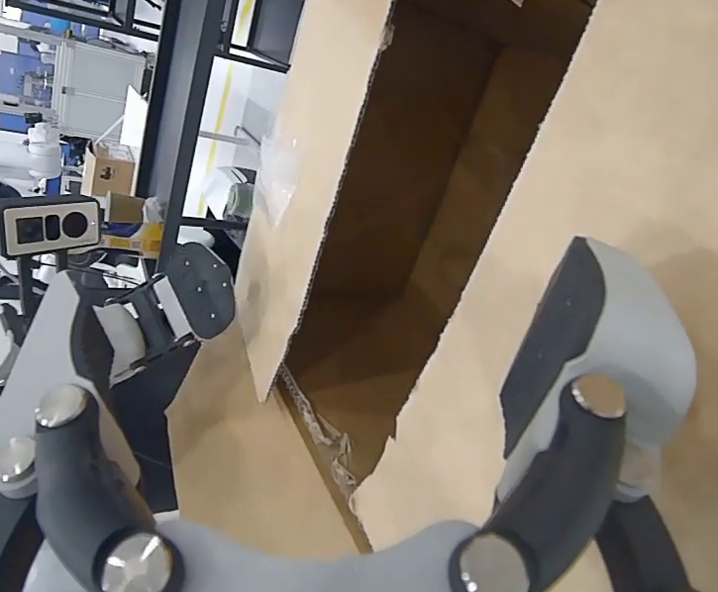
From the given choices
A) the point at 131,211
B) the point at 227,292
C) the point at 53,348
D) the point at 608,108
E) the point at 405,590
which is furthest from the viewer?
the point at 131,211

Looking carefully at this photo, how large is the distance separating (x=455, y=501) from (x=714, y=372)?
0.097m

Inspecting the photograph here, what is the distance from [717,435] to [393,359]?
0.238 meters

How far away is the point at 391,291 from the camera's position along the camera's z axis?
16.50 inches

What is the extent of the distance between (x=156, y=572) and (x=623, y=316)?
77 millimetres

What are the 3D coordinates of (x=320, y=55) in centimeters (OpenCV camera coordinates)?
(-2.2, -13.0, 24.3)

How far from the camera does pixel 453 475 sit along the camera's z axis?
0.176 m

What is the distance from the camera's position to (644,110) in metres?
0.114

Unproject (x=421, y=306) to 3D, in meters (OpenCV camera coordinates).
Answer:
(0.050, 0.009, 0.412)

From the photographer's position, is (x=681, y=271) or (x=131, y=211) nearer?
(x=681, y=271)

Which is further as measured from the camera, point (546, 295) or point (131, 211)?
point (131, 211)

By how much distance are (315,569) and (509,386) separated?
2.07 inches

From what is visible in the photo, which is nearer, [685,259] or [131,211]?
[685,259]

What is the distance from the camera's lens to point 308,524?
245 millimetres

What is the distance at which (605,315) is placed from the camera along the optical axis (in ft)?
0.272

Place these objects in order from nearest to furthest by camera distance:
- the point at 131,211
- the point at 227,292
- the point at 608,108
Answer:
the point at 608,108, the point at 227,292, the point at 131,211

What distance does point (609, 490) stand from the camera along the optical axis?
73 mm

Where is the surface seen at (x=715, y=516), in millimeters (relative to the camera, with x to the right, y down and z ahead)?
(76, 48, 110)

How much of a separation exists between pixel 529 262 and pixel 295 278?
144 mm

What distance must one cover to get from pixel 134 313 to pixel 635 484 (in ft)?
0.916

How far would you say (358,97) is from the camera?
20.6 cm

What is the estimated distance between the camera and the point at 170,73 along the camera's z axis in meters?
0.837

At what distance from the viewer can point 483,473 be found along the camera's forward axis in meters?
0.164
